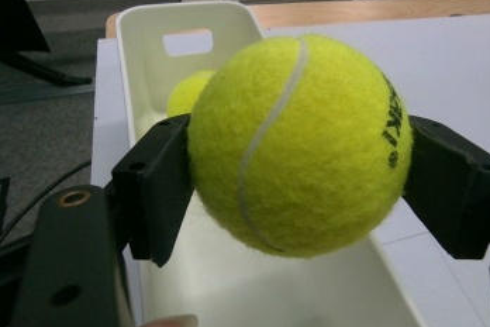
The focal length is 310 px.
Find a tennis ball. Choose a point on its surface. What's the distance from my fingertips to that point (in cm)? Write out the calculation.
Where the fingertips would meet: pixel (289, 148), depth ≈ 10.8 cm
Tennis ball: pixel (302, 137), depth ≈ 7.6 cm
Forward = object depth - fingertip depth = 7.6 - 10.8 = -3.2 cm
Right of the fingertips ≈ 0.2 cm
Down from the fingertips ≈ -0.2 cm
Total distance = sqrt(forward^2 + right^2 + down^2) = sqrt((-3.2)^2 + 0.2^2 + (-0.2)^2) = 3.2 cm
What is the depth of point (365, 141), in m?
0.08
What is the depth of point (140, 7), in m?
0.22
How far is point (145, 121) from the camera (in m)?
0.26
